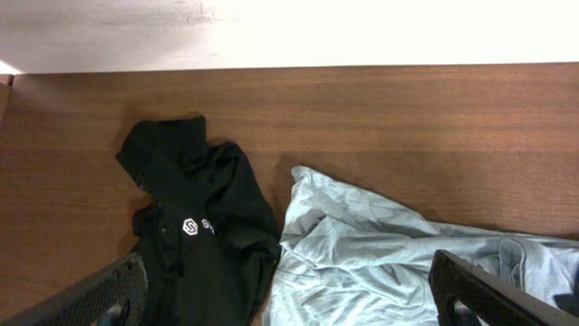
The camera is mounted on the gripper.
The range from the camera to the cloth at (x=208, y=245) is 37.9 centimeters.
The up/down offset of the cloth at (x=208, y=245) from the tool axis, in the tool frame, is 19.0 centimeters down.
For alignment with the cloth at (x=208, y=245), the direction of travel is left.
